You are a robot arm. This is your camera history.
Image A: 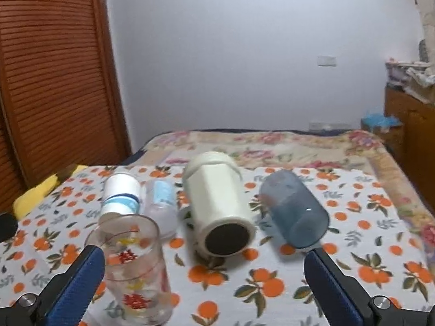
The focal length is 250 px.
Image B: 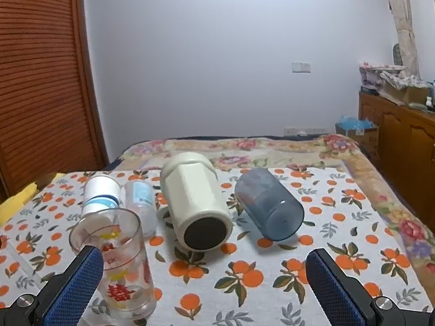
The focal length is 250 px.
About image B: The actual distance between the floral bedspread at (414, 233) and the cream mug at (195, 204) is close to 75.6 centimetres.
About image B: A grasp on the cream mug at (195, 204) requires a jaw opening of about 7.0 centimetres.
